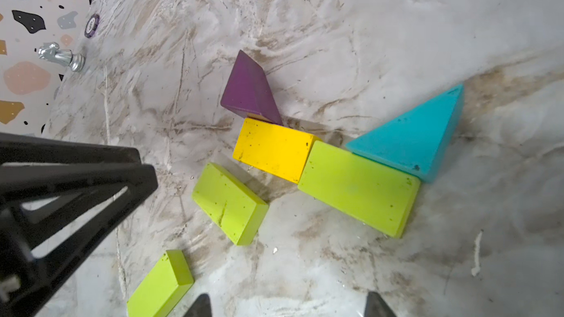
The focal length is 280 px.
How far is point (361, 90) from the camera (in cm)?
17.3
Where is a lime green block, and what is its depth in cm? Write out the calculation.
Position in the image: (371, 191)
Opposite edges: (304, 169), (410, 209)
Apparent size = √((410 - 304)² + (209 - 169)²) = 113 px
True size ≈ 6.0 cm
Distance from the camera = focal length × true size / apparent size = 280 × 6.0 / 113 = 14.9 cm
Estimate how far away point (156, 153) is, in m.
0.28
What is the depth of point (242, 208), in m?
0.18
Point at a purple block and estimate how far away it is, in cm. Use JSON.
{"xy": [249, 100], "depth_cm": 18.1}
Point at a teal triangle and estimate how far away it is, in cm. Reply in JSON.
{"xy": [407, 145], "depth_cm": 12.3}
